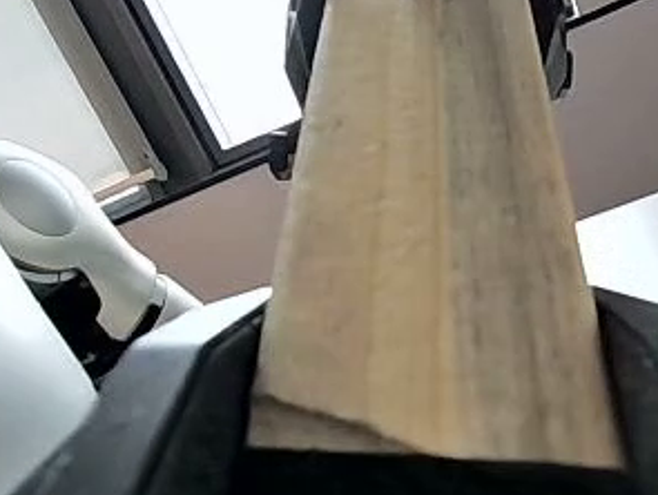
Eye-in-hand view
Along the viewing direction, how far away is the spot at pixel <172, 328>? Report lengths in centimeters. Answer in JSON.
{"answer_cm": 8.8}
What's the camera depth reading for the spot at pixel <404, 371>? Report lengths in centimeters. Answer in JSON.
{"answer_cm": 8.1}
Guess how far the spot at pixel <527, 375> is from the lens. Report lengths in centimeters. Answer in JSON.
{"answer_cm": 7.8}
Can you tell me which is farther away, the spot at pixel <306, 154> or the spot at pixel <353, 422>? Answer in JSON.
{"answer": "spot at pixel <306, 154>"}
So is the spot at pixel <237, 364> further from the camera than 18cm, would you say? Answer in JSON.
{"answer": false}
